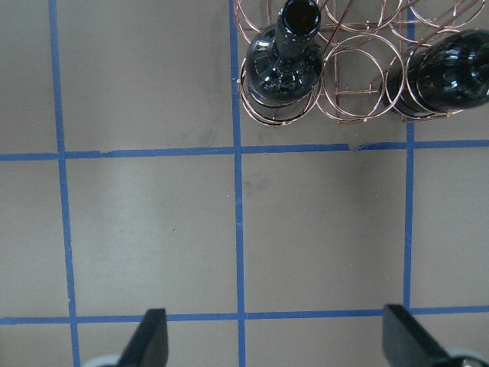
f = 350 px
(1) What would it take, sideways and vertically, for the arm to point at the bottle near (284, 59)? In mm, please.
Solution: Approximately 18 mm right and 146 mm up.
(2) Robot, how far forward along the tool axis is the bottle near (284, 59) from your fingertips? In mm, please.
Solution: Something like 137 mm.
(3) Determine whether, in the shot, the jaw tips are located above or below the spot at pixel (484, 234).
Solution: In the shot, the jaw tips are below the spot at pixel (484, 234).
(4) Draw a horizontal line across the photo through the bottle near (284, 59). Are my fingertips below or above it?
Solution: In the photo, the fingertips are below the bottle near (284, 59).
